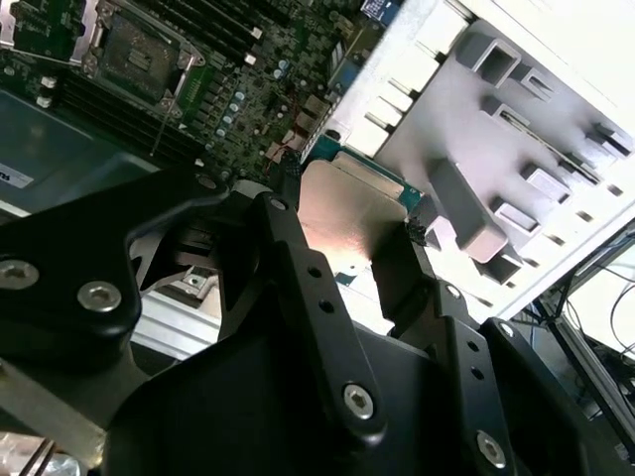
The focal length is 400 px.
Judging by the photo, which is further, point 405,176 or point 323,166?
point 405,176

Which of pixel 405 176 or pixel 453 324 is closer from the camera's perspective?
pixel 453 324

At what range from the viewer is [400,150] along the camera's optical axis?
0.409 metres

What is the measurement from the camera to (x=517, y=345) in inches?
4.12

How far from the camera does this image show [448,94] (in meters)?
0.378

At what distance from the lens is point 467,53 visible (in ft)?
1.130

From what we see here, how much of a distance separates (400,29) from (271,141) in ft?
0.673

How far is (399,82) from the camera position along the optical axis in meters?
0.380

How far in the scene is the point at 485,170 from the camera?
418mm

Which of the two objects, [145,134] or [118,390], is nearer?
[118,390]

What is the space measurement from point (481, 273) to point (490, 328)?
371 mm

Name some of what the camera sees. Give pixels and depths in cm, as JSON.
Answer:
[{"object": "cpu", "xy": [347, 203], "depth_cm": 14.3}]

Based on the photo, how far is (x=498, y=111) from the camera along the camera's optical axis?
1.184 ft

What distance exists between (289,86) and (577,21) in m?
0.262

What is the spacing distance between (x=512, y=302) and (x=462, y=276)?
0.089 m

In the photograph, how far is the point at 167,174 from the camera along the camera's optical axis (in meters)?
0.099

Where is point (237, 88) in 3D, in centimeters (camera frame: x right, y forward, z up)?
(-7.2, 36.2, 13.6)

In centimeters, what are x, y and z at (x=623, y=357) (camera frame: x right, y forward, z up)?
(132.4, 167.4, -52.2)
